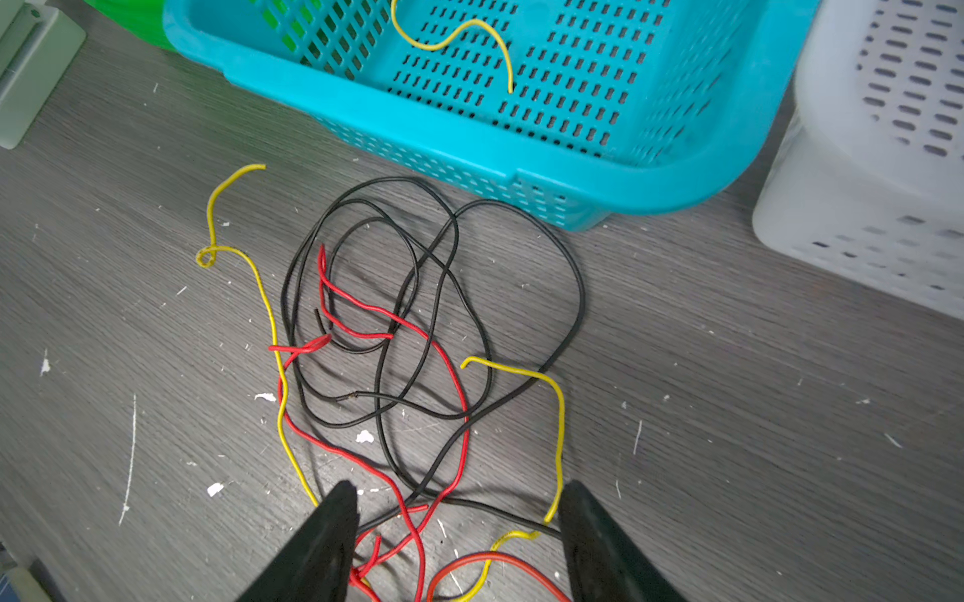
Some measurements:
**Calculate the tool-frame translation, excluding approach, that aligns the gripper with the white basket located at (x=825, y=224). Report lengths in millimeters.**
141 mm right / 55 mm up.

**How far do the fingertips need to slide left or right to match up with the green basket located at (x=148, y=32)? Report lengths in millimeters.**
260 mm left.

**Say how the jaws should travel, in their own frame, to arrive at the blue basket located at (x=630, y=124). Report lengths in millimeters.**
99 mm right / 88 mm up / 166 mm forward.

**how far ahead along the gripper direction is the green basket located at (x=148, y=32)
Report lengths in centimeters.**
27.4 cm.

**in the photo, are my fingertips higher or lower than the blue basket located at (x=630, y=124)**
Lower.

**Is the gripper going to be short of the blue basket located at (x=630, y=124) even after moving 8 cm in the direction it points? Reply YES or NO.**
YES.

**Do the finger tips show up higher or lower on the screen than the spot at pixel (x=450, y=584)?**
Higher.

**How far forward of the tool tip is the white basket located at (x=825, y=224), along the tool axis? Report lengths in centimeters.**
7.0 cm.

